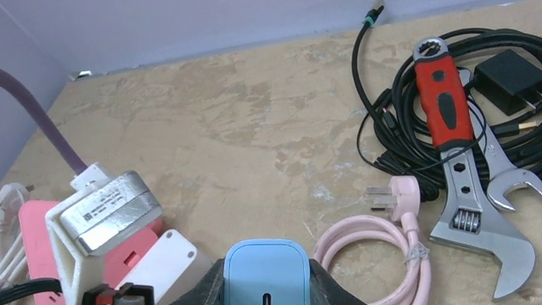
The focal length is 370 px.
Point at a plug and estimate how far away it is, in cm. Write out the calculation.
Location: (396, 198)
Opposite edges: (371, 205), (419, 192)
Span in the image = sqrt((419 - 371)^2 + (205 - 192)^2) = 50 px
Actual span ≈ 3.9 cm
Depth = focal length * actual span / span in the image = 370 * 3.9 / 50 = 28.9 cm
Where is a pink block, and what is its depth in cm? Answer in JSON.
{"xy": [123, 258], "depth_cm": 35.5}
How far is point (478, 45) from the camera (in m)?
0.345
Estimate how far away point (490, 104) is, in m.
0.333
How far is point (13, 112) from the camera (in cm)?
62.4
